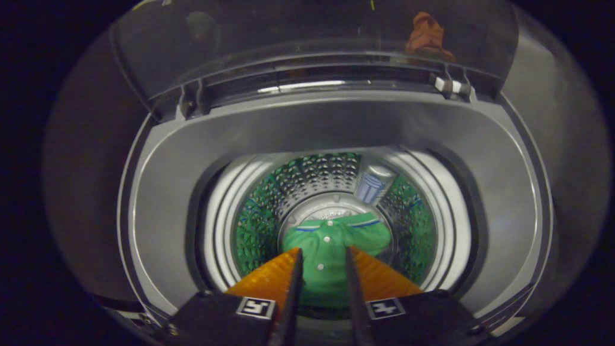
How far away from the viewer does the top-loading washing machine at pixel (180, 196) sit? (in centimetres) 17 centimetres.
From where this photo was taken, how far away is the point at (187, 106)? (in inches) 6 inches.
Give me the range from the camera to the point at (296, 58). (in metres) 0.13 metres.
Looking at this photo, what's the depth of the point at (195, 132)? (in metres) 0.15 metres.
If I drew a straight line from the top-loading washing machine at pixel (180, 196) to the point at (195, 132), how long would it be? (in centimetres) 8 centimetres.
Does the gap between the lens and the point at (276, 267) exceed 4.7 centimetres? Yes.
